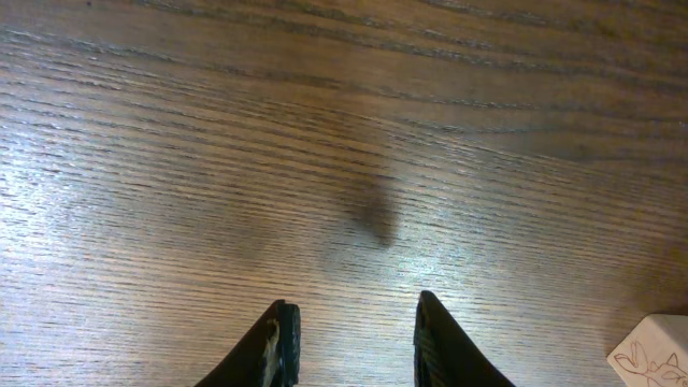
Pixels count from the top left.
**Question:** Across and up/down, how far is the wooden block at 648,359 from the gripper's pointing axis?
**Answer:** Right: 11.9 centimeters; down: 4.5 centimeters.

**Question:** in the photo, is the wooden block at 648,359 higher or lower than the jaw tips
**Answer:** Lower.

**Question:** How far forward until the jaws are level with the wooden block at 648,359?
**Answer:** 2.2 centimeters.

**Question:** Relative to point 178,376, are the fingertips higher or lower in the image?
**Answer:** Higher.

